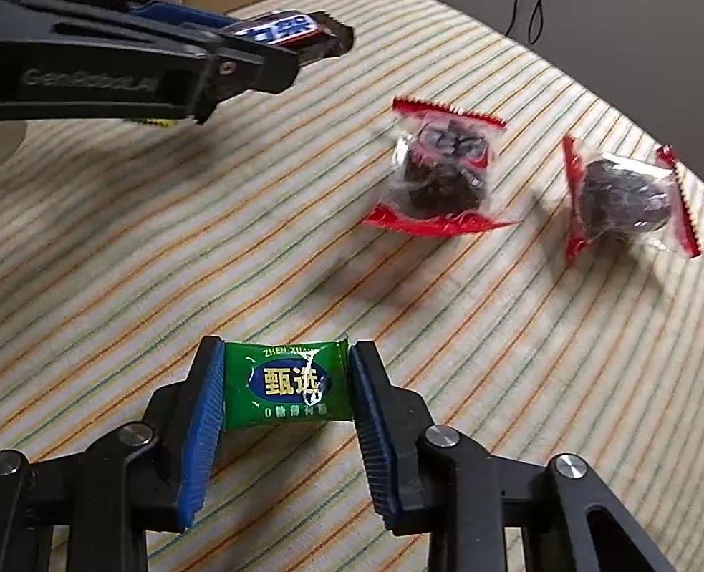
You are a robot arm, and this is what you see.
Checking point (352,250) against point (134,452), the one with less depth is point (134,452).
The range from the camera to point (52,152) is 17 centimeters.
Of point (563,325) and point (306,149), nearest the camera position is point (563,325).
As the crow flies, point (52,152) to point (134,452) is 18 centimeters.
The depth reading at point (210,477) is 12 centimeters.
